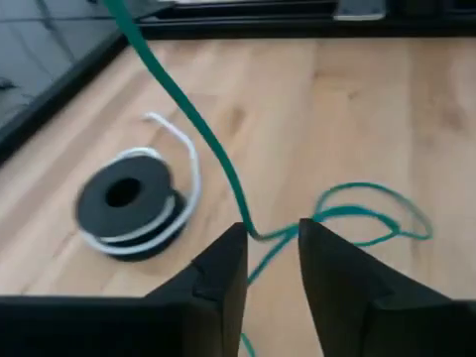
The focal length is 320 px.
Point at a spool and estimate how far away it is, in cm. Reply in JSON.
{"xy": [134, 212], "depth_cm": 19.9}
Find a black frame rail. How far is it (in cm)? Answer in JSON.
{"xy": [277, 19], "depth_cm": 39.1}
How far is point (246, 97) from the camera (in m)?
0.32
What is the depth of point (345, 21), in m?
0.35
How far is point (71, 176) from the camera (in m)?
0.28
